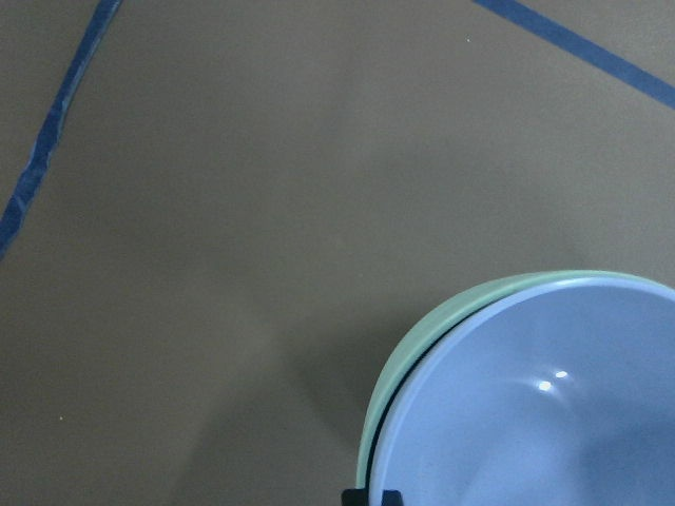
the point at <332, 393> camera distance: 0.24 m
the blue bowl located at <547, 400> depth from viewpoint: 0.20 m
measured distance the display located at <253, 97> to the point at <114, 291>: Not in view
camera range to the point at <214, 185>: 0.23 m
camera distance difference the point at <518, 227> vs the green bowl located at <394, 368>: 0.07 m
